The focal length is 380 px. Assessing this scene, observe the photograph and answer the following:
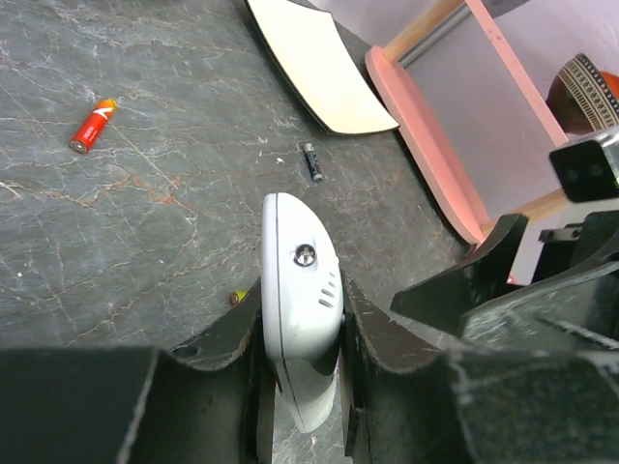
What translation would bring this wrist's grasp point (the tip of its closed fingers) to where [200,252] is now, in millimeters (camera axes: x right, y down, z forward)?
(-72, -6, 97)

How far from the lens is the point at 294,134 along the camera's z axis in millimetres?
394

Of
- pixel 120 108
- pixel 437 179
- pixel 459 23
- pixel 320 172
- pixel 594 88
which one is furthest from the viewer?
pixel 459 23

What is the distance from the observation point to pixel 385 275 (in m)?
0.397

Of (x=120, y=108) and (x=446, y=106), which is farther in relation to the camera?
(x=446, y=106)

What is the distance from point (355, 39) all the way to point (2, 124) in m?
0.640

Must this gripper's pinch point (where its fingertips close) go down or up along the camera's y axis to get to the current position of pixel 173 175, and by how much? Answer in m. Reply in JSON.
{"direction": "up", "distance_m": 0.059}

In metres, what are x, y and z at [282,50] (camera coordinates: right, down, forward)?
(-0.037, -0.208, 0.430)

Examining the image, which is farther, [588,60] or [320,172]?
[588,60]

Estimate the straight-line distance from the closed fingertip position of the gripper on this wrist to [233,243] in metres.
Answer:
0.133

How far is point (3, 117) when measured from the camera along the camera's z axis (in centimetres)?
19.7

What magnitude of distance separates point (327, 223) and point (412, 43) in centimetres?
47.3

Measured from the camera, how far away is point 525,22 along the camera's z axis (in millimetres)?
699

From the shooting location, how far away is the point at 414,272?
0.446m

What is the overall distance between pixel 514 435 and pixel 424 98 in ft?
2.609

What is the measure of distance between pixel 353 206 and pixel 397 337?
0.334m

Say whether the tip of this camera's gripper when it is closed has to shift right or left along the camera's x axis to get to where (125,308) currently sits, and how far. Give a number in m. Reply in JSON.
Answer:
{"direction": "left", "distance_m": 0.097}

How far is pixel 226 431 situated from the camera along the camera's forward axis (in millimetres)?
60

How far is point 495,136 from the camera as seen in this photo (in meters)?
0.726

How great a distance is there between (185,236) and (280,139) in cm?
16.6

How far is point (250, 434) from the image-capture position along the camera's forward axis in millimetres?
74

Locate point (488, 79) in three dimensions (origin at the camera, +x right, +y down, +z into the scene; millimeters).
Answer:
(337, -297, 730)

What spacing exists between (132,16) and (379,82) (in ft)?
1.328

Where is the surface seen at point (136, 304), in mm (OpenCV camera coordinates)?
(-96, 39, 202)

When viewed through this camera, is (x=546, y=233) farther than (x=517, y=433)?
Yes

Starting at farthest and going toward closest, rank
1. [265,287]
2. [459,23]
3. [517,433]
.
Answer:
[459,23] > [265,287] > [517,433]

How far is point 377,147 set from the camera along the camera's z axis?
537mm
